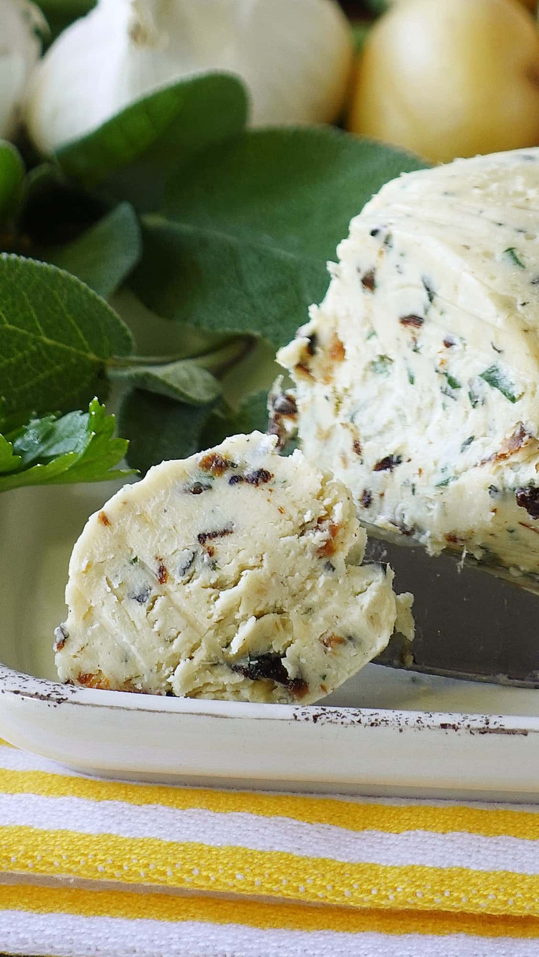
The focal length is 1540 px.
the chopped herb fleck at x=270, y=673 longest visible dimension (cm) ... 1
the green herb leaf at x=258, y=228 width, estimated (cm) ... 3
depth reading for the slice of compound butter (cm) ... 20
the slice of compound butter aperture needed (cm) ... 4
the green herb leaf at x=258, y=228 depth value (cm) ... 28
